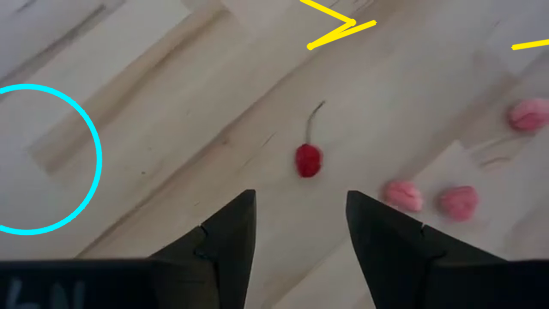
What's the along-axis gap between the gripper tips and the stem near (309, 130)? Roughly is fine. 132 millimeters
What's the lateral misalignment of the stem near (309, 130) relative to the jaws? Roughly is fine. Right by 17 millimeters
